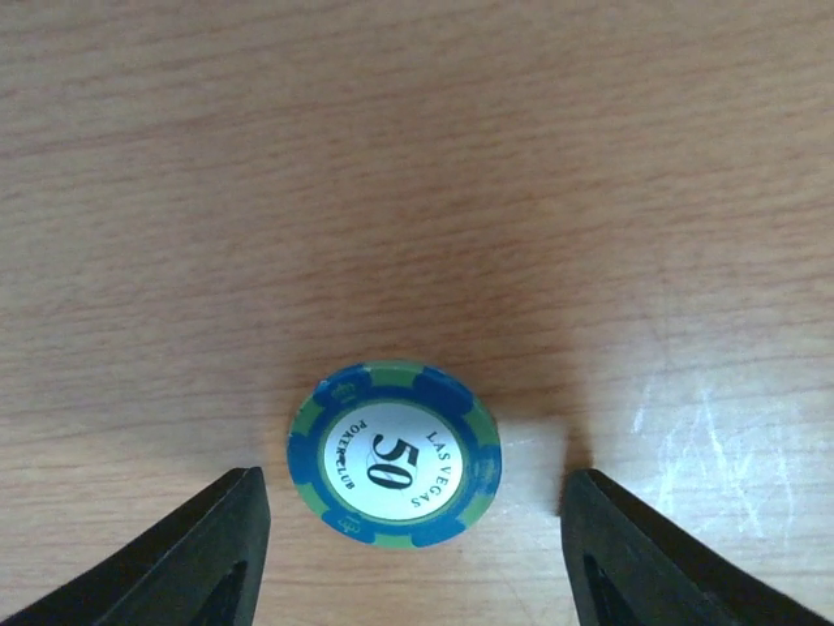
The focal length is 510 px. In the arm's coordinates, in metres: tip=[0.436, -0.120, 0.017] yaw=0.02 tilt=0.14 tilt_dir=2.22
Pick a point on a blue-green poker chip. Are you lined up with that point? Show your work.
Blue-green poker chip: at (395, 446)
Where the gripper would land: (415, 499)
Error right in the picture ≈ -0.004 m
Error up in the picture ≈ 0.011 m
Picture right, in the arm's axes = (cos(yaw), sin(yaw)) = (cos(0.02), sin(0.02)) = (1.000, 0.020)
Picture up, in the arm's axes = (-sin(yaw), cos(yaw)) = (-0.020, 1.000)
Move = error right × picture right + error up × picture up = -0.004 × (1.000, 0.020) + 0.011 × (-0.020, 1.000) = (-0.004, 0.011) m
Goal = tip + move = (0.436, -0.120) + (-0.004, 0.011) = (0.432, -0.109) m
Distance to move = √((-0.004)² + 0.011²) = 0.012 m
Lined up (within 0.02 m)? 0.012 < 0.02, so yes
